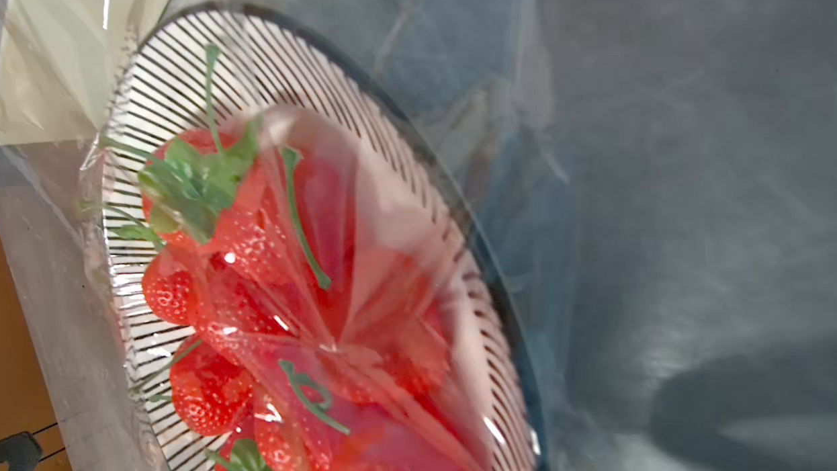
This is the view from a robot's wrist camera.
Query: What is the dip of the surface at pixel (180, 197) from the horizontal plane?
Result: Approximately 11°
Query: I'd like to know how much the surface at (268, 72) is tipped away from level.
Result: Approximately 28°
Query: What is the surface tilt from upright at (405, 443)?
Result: Approximately 58°
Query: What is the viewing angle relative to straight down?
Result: Approximately 39°
